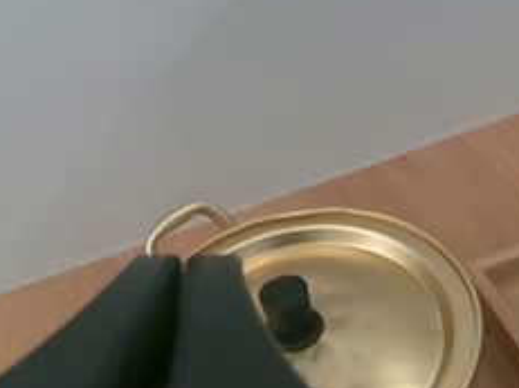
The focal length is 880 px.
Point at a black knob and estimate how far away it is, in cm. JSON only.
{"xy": [295, 324], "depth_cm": 38.4}
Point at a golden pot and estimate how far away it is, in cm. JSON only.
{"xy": [394, 346], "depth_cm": 38.3}
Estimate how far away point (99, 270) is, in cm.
58.5
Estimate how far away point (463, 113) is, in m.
0.625
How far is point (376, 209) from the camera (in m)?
0.578
